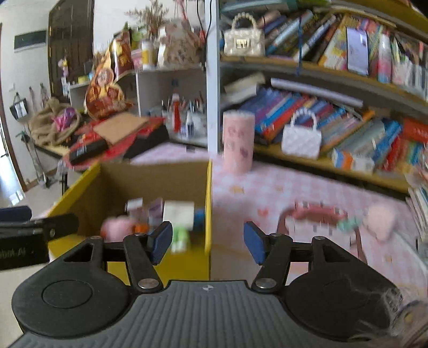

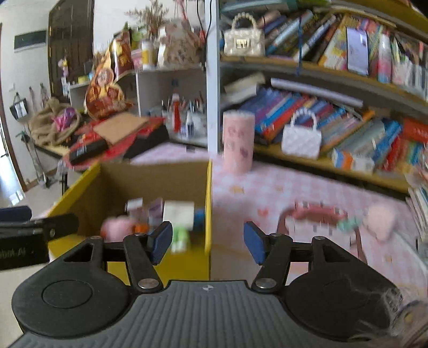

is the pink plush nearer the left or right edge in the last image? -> left
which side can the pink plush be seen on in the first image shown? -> left
